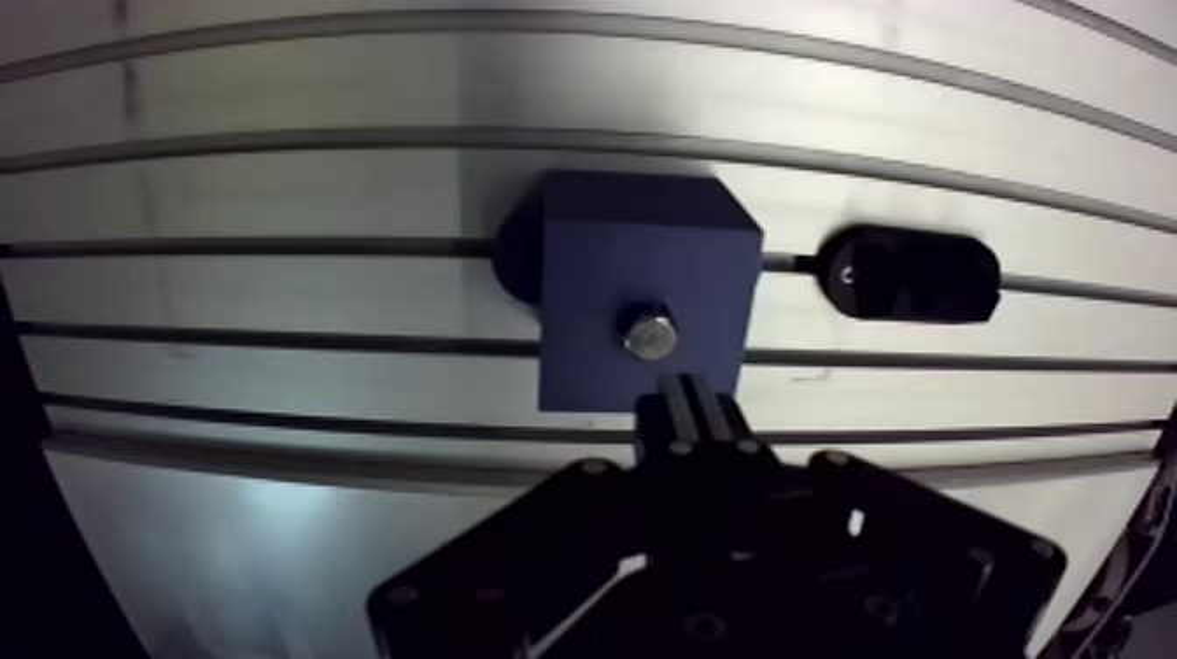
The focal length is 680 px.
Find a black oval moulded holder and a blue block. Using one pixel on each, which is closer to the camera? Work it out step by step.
Black oval moulded holder: pixel (904, 276), depth ≈ 28.7 cm
Blue block: pixel (652, 237), depth ≈ 21.9 cm
Depths: 21.9 < 28.7
Closer: blue block
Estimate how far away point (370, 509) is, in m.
0.349
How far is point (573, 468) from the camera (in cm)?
13.2
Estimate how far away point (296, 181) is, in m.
0.276
